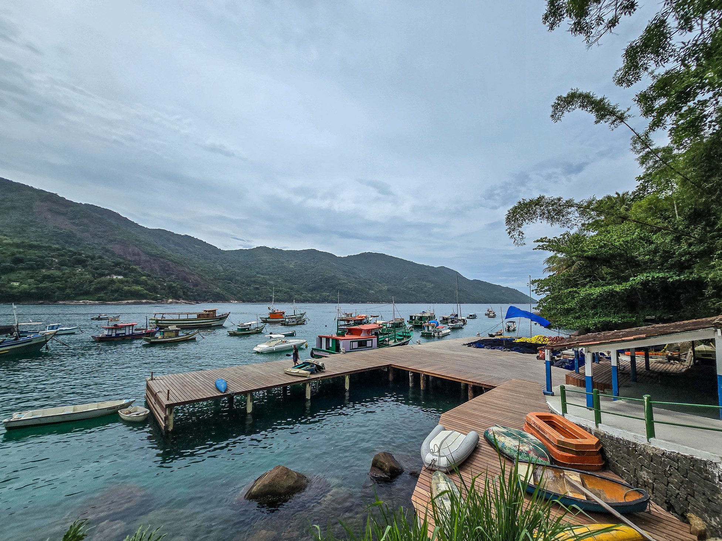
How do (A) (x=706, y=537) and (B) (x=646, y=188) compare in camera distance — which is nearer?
(A) (x=706, y=537)

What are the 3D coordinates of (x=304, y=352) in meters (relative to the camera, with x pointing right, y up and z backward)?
(-7.57, -10.98, -41.41)

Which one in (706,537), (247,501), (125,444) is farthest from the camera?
(125,444)

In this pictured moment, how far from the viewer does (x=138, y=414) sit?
56.3 ft

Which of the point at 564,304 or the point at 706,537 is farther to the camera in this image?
the point at 564,304

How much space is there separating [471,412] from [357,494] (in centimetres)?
615

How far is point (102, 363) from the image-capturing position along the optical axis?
32.4 m

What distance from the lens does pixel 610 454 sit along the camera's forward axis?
910cm

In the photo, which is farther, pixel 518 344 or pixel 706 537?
pixel 518 344

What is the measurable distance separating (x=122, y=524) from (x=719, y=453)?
16251mm

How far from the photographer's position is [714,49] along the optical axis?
343 inches

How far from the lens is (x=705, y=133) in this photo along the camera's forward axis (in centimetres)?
1109

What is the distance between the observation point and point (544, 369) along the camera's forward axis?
2227cm

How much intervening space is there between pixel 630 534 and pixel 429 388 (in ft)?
59.1

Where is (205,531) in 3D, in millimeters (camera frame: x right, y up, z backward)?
(-4770, -8018, -9508)

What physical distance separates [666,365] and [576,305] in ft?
23.3

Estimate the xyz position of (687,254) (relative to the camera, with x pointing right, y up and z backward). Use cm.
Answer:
(1487, 71, -1410)

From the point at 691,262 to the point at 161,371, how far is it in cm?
3869

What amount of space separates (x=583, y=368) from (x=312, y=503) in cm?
1721

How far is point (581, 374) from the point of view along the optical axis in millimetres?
15039

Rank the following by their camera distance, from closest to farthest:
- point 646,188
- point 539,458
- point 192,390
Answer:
1. point 539,458
2. point 192,390
3. point 646,188

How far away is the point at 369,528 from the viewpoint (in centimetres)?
265

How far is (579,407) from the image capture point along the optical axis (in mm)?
11594
